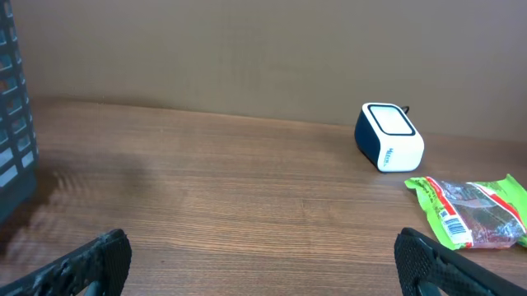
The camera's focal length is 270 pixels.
### Determine if the end effector, advanced 33 centimetres along its pointing direction, would still be short of the green packet.
No.

### The green packet — left of the gripper or not?
No.

